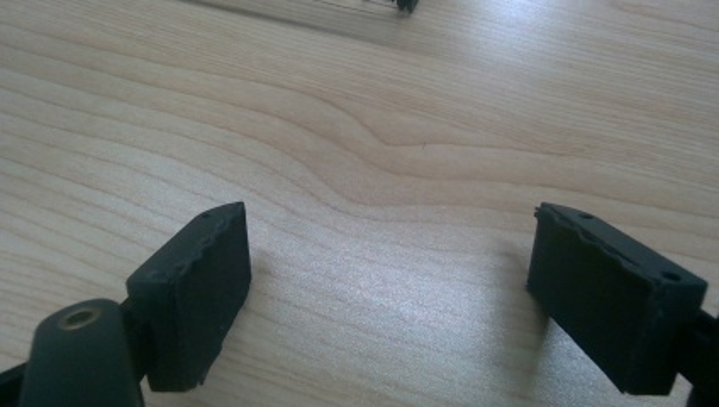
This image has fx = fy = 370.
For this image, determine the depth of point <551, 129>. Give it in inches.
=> 5.1 inches
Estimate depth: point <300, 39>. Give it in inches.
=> 6.0 inches
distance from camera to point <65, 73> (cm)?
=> 14.2 centimetres
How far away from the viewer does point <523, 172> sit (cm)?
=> 12.2 centimetres
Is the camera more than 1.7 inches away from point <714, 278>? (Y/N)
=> Y
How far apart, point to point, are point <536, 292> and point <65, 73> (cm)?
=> 18.4 centimetres
